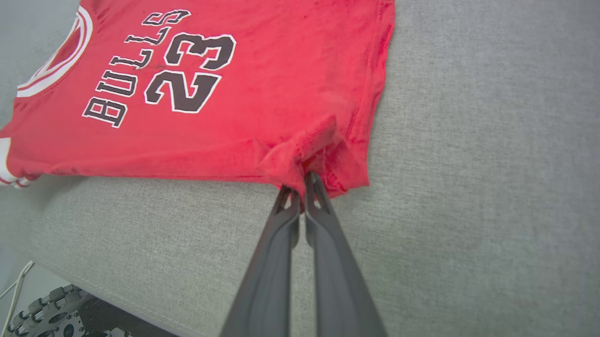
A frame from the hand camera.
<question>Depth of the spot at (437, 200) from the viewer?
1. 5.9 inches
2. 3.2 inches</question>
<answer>1.</answer>
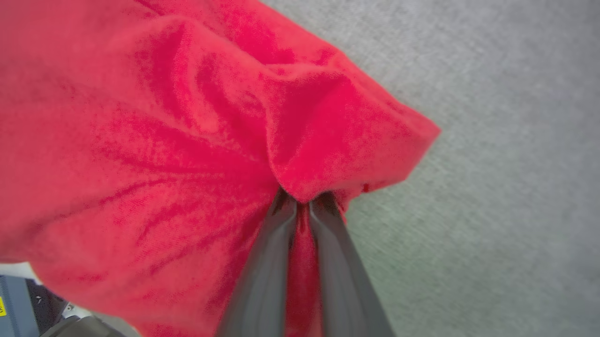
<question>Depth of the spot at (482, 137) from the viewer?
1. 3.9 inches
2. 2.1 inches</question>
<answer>1.</answer>
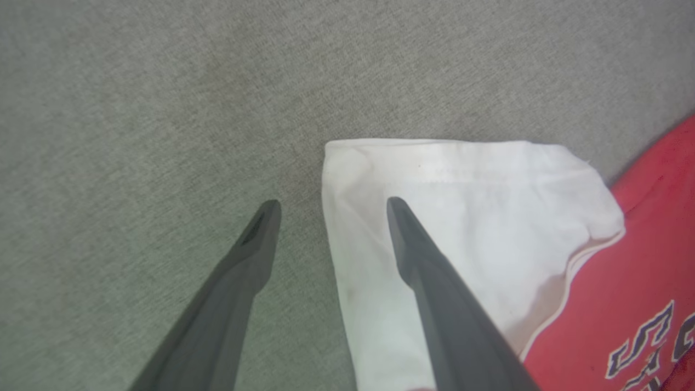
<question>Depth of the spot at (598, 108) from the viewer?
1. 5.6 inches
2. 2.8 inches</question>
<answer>1.</answer>
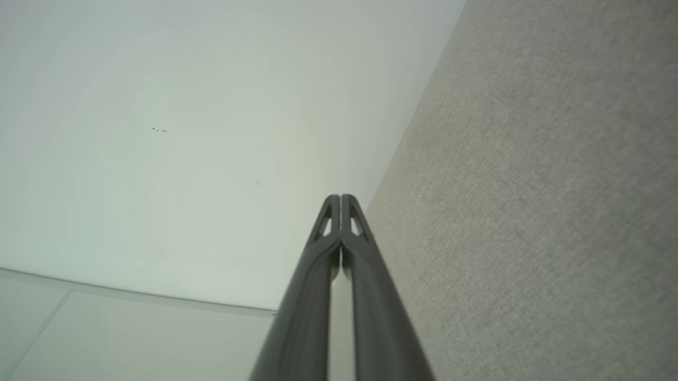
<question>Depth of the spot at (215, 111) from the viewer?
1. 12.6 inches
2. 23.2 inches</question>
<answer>2.</answer>
